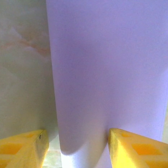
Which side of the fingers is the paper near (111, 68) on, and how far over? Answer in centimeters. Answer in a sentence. Taken left-right from the claw, the paper near (111, 68) is located 2.1 centimeters to the right.
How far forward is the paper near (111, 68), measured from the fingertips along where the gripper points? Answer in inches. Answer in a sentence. The gripper's remaining advance to be level with the paper near (111, 68) is 0.5 inches.
